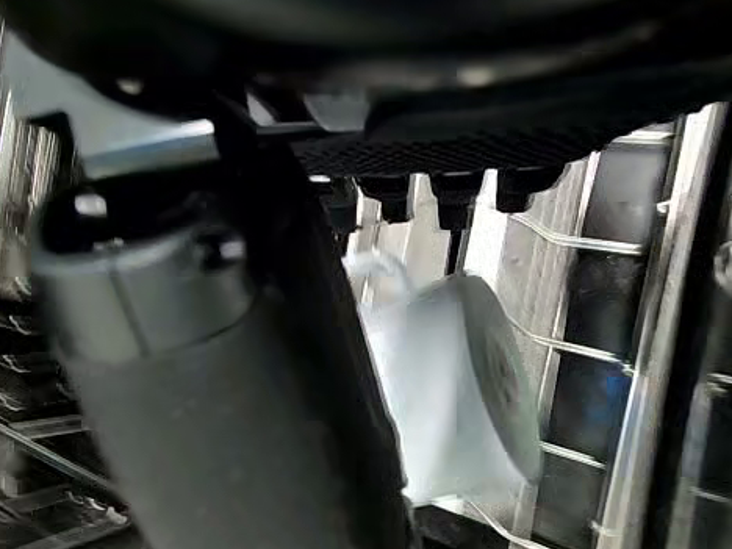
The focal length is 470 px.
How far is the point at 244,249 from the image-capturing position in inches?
1.82

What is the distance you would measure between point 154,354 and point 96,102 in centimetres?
2.7

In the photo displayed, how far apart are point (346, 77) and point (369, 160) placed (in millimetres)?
30

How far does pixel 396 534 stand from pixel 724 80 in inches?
2.74

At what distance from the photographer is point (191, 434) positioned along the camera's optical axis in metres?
0.049

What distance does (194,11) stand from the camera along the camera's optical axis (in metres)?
0.048

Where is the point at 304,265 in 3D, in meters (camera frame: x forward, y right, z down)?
(0.054, -0.007, -0.001)

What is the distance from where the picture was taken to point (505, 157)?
0.258 feet

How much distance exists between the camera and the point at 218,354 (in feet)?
0.153

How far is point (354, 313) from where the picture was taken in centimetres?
6.4

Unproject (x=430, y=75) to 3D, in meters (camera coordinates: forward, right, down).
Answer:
(0.052, 0.007, -0.021)

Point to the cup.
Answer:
[446, 380]

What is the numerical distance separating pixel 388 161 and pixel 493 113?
0.028 meters

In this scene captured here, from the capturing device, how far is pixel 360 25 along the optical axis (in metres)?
0.048

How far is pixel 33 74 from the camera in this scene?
53 millimetres

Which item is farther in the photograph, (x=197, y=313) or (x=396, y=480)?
(x=396, y=480)
